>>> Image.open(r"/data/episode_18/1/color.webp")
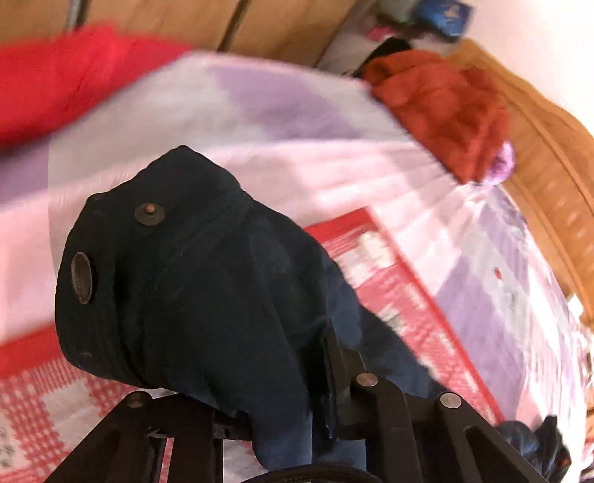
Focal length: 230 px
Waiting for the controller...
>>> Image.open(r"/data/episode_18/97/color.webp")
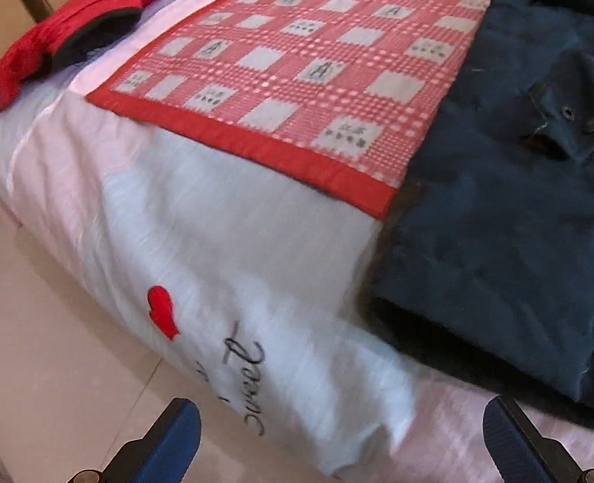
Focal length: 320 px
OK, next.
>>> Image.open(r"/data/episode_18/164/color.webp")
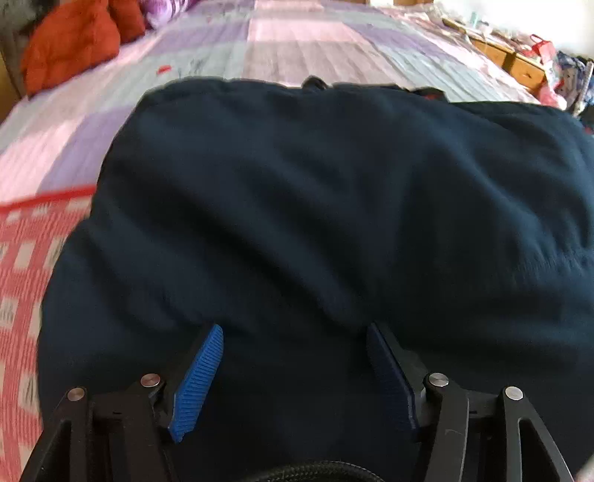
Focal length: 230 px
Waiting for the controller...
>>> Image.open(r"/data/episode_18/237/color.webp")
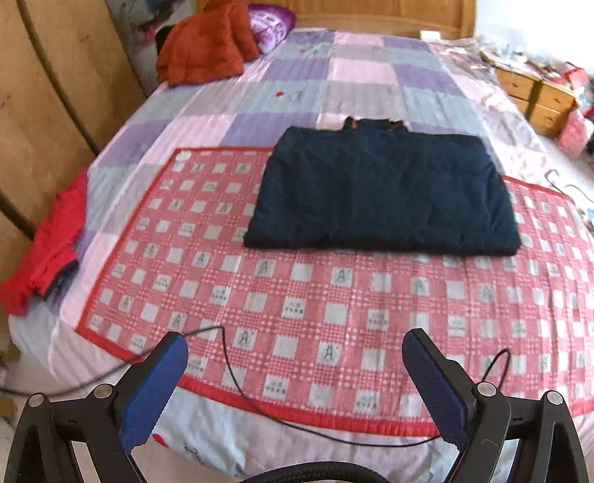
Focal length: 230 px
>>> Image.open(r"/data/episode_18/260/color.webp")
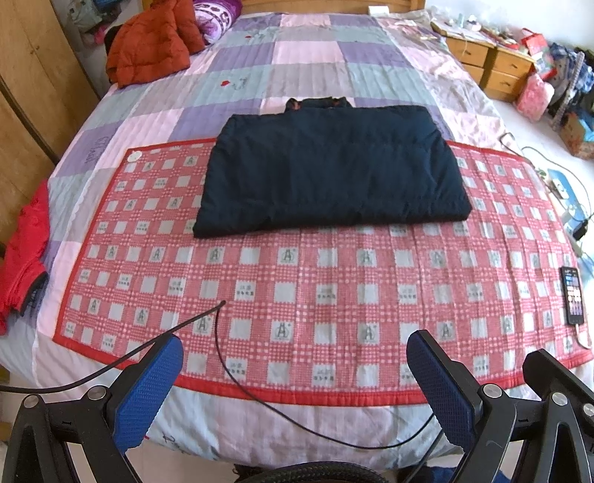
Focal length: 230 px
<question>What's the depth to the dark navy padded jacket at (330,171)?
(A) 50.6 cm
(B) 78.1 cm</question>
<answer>(A)</answer>
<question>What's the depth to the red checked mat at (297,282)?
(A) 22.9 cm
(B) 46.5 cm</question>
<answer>(B)</answer>
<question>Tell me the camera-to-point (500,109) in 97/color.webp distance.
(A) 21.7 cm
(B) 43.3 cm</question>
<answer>(A)</answer>
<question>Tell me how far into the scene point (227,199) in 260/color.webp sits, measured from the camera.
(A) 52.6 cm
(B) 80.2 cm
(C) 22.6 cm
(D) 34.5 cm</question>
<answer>(A)</answer>
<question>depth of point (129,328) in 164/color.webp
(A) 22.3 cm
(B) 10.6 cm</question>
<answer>(B)</answer>
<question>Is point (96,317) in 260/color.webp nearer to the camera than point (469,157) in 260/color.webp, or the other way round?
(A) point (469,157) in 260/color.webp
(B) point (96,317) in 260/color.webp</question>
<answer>(B)</answer>
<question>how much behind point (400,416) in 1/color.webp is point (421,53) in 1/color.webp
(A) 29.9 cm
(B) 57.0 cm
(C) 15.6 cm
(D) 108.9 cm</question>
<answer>(B)</answer>
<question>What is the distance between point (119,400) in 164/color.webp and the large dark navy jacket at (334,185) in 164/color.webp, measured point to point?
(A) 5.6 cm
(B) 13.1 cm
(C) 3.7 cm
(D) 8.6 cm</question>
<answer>(B)</answer>
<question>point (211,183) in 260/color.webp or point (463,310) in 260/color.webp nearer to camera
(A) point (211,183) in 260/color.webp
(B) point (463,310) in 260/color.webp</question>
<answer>(B)</answer>
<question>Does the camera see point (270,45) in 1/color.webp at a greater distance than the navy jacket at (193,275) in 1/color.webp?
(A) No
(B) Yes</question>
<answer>(B)</answer>
